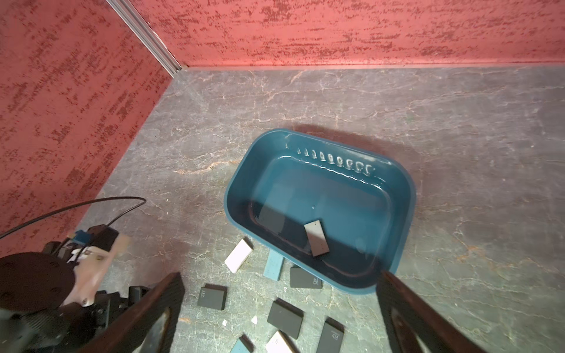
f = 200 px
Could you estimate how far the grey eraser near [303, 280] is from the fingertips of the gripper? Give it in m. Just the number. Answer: 0.208
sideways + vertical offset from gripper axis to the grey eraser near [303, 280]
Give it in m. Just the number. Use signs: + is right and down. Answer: [0.033, 0.163]
